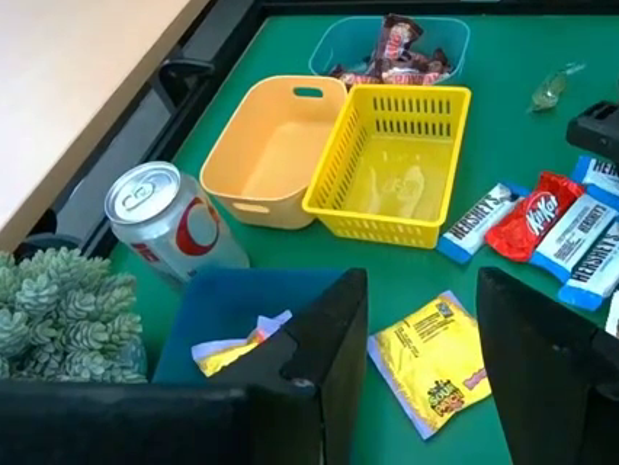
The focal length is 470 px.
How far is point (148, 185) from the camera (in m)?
0.32
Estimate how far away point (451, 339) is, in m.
0.34
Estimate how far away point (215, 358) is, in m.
0.32
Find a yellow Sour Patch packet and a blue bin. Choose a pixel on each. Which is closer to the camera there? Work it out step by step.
Yellow Sour Patch packet: at (426, 356), depth ≈ 32.9 cm
Blue bin: at (346, 45), depth ≈ 52.6 cm
Depths: 32.9 < 52.6
Closer to the camera: yellow Sour Patch packet
